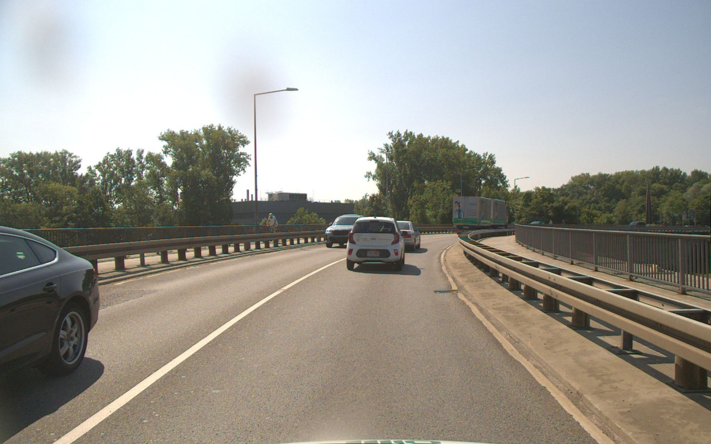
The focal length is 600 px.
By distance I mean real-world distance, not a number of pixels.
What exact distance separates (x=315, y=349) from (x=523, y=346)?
2367mm

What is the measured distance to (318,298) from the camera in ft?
35.2

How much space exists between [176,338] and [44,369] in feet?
5.40

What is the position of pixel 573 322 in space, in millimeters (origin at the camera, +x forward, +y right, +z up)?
(7669, 2715, -1271)

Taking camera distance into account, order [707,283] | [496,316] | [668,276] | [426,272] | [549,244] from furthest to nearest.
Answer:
[549,244] > [426,272] > [668,276] > [707,283] > [496,316]

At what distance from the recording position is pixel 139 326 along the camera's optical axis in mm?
7922

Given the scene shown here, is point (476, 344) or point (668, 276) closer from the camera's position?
point (476, 344)

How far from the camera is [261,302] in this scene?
996cm

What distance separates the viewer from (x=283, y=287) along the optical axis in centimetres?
1212

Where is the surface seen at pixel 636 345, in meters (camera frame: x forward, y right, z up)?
(6.17, 2.83, -1.25)

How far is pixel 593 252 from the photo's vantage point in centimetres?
1549

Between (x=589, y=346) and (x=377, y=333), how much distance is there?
2523 mm

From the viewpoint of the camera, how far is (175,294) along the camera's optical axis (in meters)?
10.7

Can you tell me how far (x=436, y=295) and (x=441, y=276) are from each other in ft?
11.7

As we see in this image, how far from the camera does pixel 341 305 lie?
9.66 m

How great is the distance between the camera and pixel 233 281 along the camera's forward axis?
43.5 feet

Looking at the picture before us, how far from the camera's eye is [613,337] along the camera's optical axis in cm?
667

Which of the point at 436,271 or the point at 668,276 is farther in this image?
the point at 436,271

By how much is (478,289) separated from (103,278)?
7422mm

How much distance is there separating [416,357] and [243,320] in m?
2.85

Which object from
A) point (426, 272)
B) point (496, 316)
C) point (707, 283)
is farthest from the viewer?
point (426, 272)

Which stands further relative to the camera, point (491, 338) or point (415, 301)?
point (415, 301)

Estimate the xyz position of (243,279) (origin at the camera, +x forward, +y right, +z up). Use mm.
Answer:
(13586, -2688, -1321)
